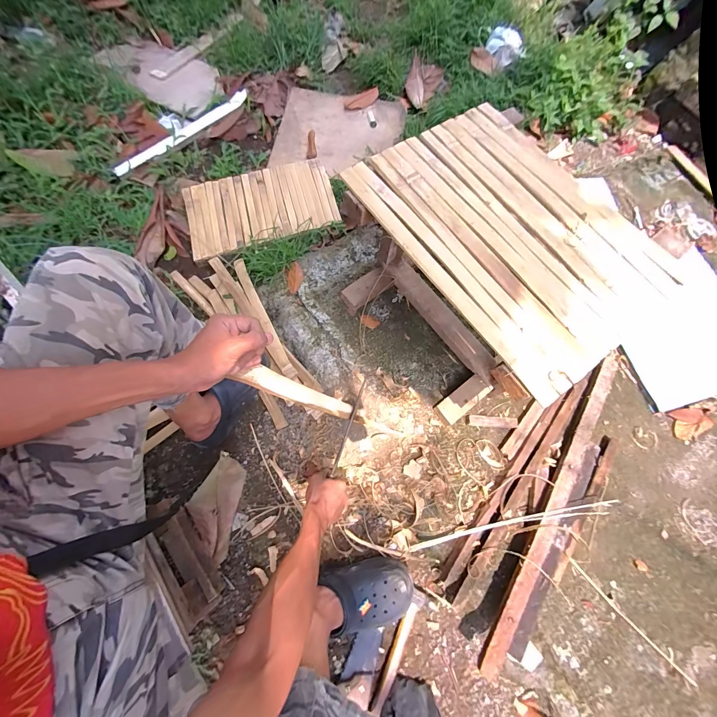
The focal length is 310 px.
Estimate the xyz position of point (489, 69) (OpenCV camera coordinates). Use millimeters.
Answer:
(527, -1162, 1247)

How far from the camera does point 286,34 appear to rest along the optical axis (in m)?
1.23

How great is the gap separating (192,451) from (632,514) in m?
1.08

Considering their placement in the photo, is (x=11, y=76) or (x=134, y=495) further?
(x=11, y=76)

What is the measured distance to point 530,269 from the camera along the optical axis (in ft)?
1.67

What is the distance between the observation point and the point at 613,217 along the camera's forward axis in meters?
0.54

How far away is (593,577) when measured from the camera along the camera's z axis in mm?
685

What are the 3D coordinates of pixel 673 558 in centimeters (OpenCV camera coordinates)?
(71.7, 45.4, 70.4)

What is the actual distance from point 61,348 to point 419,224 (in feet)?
1.71

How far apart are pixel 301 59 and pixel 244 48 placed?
222 millimetres

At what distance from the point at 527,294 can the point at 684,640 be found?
0.82 m

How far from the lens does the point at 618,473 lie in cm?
77.1

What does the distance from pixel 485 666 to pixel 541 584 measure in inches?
7.35

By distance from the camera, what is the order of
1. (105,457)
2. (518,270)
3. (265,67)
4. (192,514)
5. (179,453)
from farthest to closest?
(265,67) → (179,453) → (192,514) → (518,270) → (105,457)

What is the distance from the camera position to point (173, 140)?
1075 millimetres

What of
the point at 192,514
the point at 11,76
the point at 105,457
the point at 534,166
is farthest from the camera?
the point at 11,76

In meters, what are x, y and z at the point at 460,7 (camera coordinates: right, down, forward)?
(0.432, -1.479, 1.304)

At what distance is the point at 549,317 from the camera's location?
18.77 inches

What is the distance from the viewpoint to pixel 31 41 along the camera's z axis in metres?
1.09

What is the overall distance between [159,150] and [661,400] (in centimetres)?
171.6

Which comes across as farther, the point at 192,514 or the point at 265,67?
the point at 265,67

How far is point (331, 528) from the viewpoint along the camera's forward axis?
721 mm
